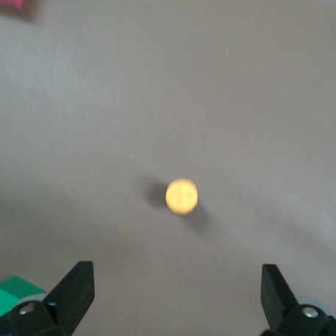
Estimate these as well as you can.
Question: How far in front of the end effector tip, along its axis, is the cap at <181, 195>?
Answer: 7.1 inches

